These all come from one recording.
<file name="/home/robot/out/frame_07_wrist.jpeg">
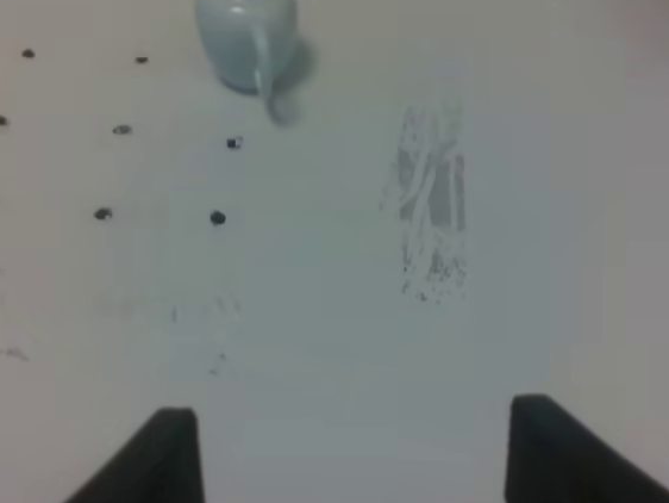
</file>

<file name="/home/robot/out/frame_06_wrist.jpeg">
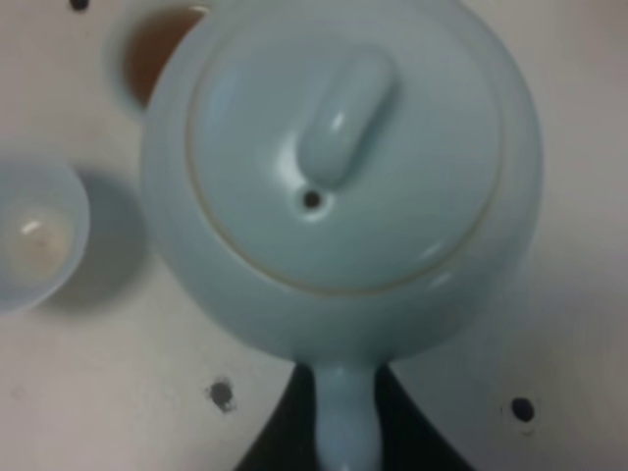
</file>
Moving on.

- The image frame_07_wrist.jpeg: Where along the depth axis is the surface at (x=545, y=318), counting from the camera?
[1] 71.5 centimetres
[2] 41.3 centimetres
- [2]
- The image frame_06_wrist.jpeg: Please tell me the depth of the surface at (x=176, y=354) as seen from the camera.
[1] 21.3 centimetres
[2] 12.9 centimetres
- [1]
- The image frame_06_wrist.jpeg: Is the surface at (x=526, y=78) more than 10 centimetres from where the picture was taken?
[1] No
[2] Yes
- [2]
